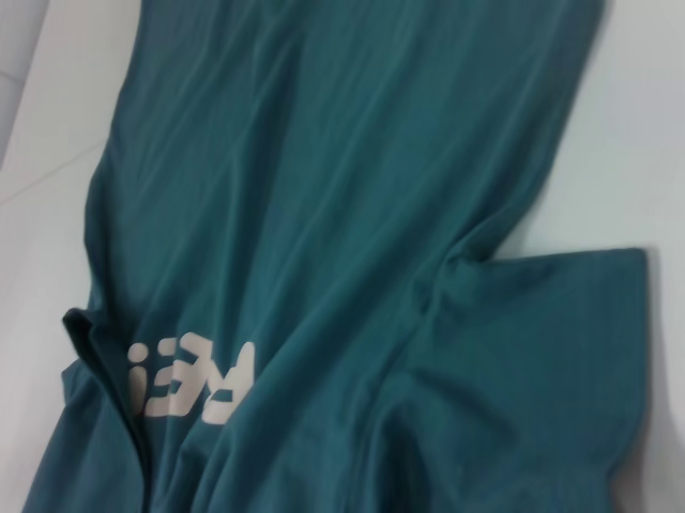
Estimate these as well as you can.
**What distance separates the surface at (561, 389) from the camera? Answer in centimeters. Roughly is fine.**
25

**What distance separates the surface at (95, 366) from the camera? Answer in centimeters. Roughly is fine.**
45

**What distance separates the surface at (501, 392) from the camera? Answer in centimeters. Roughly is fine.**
27

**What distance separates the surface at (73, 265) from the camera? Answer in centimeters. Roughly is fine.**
64

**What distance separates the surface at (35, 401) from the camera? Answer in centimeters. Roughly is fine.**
59

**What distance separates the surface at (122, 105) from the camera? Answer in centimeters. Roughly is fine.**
66

